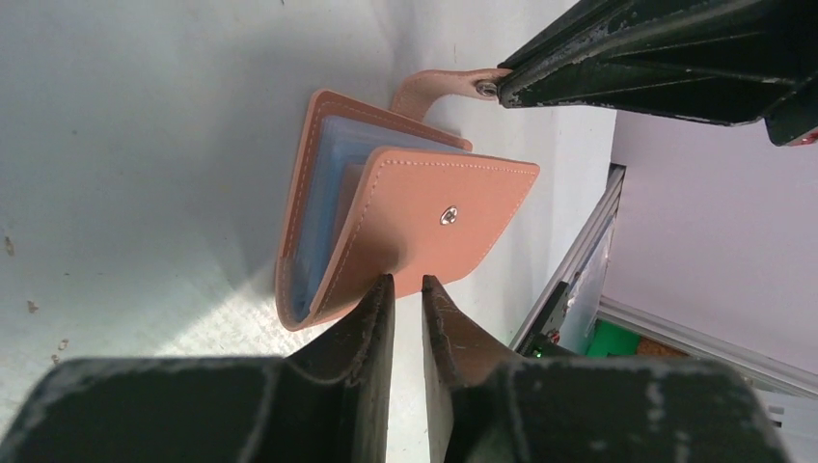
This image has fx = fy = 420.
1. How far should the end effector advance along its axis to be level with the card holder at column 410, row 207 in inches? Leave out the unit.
0.4
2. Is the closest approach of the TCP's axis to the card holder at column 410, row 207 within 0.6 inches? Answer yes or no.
no
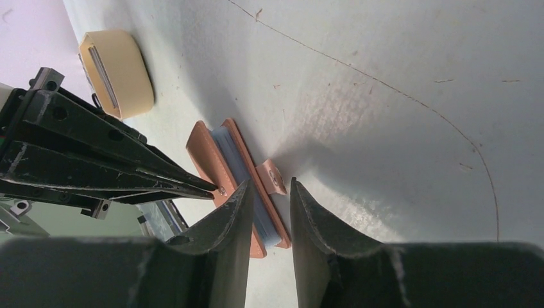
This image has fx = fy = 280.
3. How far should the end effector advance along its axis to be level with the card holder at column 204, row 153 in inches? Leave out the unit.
1.9
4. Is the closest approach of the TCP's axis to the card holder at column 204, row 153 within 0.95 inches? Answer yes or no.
no
